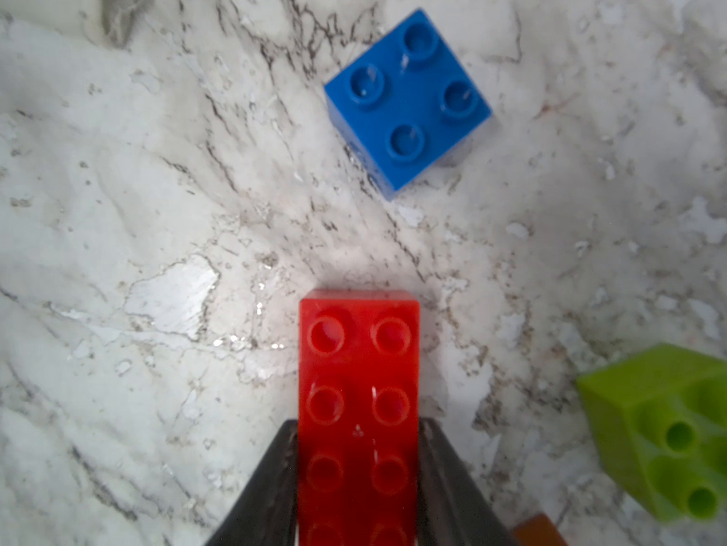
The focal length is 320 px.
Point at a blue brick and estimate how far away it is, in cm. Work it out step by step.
Position in the image: (406, 100)
Endpoints: (363, 54), (445, 153)
Apparent size = √((445 − 363)² + (153 − 54)²) = 129 px
True size ≈ 3.1 cm
Distance from the camera = focal length × true size / apparent size = 320 × 3.1 / 129 = 7.7 cm
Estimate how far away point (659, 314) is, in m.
0.100
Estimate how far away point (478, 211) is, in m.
0.100
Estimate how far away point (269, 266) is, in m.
0.101
